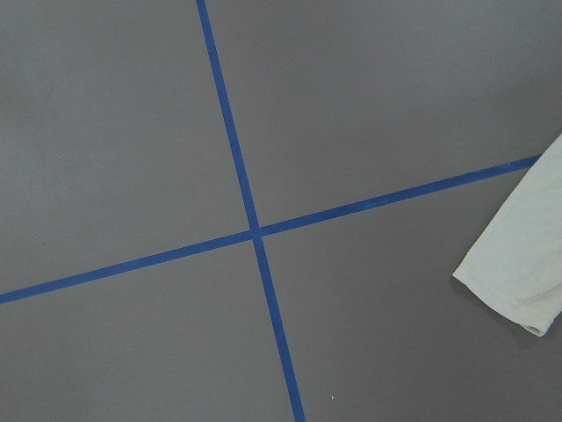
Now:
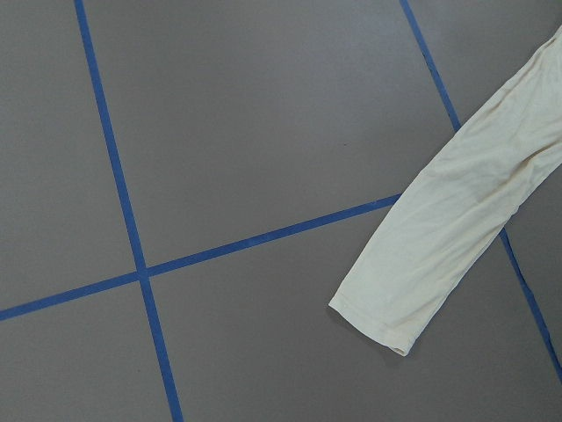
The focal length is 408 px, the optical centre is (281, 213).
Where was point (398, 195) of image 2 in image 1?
[536, 157]
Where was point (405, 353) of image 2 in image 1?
[541, 333]
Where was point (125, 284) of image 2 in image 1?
[238, 242]
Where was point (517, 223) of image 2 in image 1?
out of view
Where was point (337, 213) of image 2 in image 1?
[464, 175]
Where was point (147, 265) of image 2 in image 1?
[260, 225]
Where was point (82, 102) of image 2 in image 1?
[196, 59]
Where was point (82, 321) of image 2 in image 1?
[197, 276]
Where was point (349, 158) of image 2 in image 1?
[478, 115]
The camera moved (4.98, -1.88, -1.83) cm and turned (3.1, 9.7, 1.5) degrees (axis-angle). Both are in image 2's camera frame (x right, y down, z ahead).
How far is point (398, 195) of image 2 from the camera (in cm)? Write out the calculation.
In image 1: (536, 157)
Lens distortion: small
With the camera's turn undone = (536, 157) rotated by (-3.1, -9.7, -1.5) degrees = (446, 178)
Disparity in x = 446 - 398 = 48 px
Pixels from centre = 446 - 281 = 165 px
Depth = (focal length * move right - pixels from centre * move ahead) / disparity = (408 * 4.98 - 165 * (-1.83)) / 48 = (2031.84 - (-301.95)) / 48 = 2333.79 / 48 = 48.6 cm
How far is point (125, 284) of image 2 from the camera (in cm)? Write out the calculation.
In image 1: (238, 242)
Lens distortion: small
With the camera's turn undone = (238, 242) rotated by (-3.1, -9.7, -1.5) degrees = (167, 268)
Disparity in x = 167 - 125 = 42 px
Pixels from centre = 167 - 281 = -114 px
Depth = (focal length * move right - pixels from centre * move ahead) / disparity = (408 * 4.98 - (-114) * (-1.83)) / 42 = (2031.84 - 208.62) / 42 = 1823.22 / 42 = 43.4 cm
